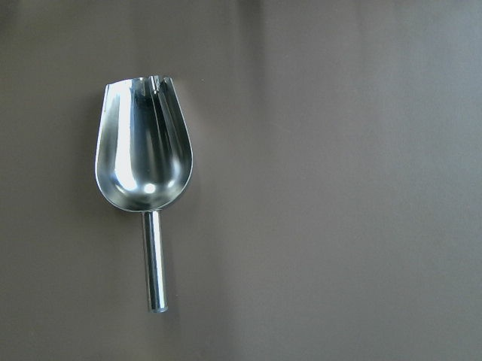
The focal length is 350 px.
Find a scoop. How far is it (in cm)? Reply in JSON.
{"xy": [144, 153], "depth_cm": 36.0}
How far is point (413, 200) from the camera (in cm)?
36.1
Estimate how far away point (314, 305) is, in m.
0.367
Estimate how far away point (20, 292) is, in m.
0.384
